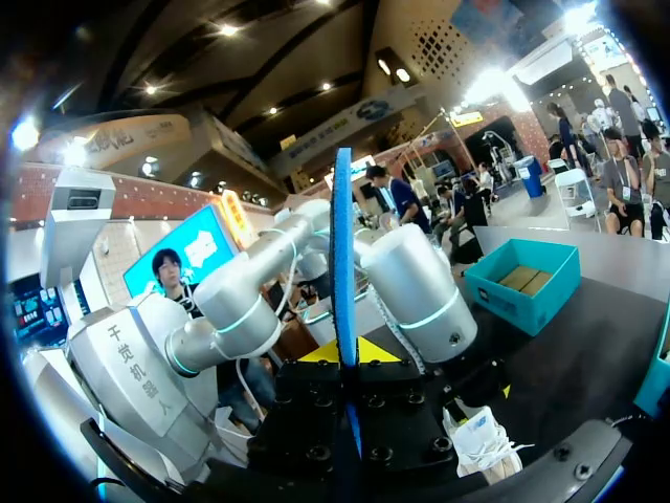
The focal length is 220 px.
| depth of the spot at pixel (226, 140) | 4.34m |
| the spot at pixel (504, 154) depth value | 4.83m |
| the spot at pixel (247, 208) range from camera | 5.62m |
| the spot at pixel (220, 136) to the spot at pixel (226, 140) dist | 0.27m |
